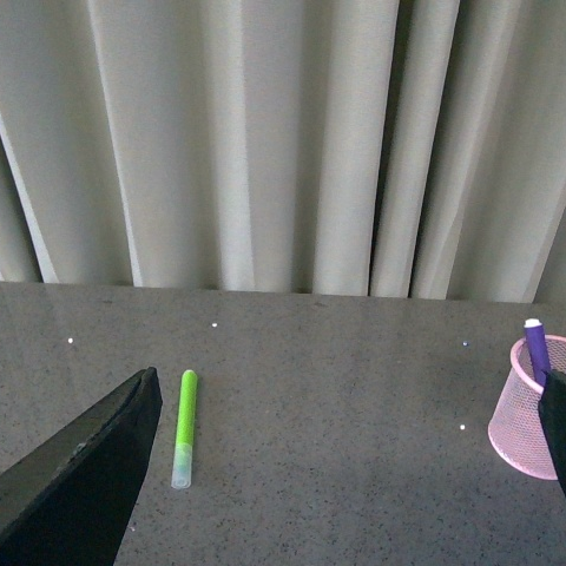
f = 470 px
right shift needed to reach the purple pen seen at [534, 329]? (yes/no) yes
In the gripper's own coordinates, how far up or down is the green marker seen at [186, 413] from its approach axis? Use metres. down: 0.256 metres
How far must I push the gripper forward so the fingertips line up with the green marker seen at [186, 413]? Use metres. 0.251 metres
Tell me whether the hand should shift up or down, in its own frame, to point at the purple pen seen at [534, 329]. down
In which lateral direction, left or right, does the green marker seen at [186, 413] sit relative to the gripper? left
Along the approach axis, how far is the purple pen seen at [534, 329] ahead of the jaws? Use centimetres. 25.8 centimetres
